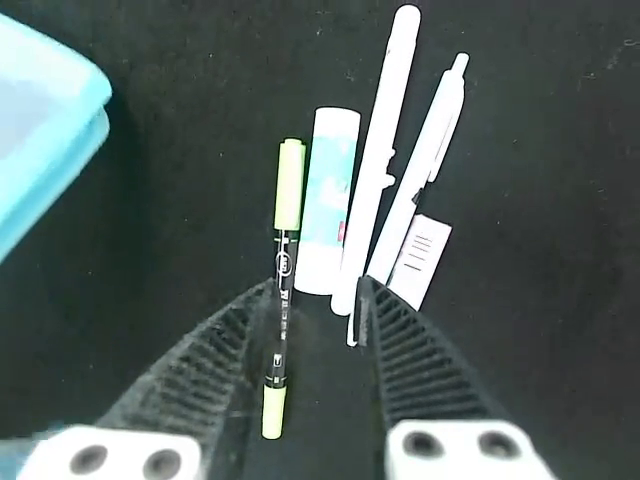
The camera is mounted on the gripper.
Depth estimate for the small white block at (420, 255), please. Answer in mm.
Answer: Approx. 219 millimetres
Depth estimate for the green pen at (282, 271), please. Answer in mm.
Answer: Approx. 207 millimetres
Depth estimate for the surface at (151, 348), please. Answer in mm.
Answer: Approx. 217 millimetres
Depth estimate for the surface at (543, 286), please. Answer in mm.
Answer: Approx. 227 millimetres
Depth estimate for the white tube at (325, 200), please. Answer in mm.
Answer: Approx. 199 millimetres
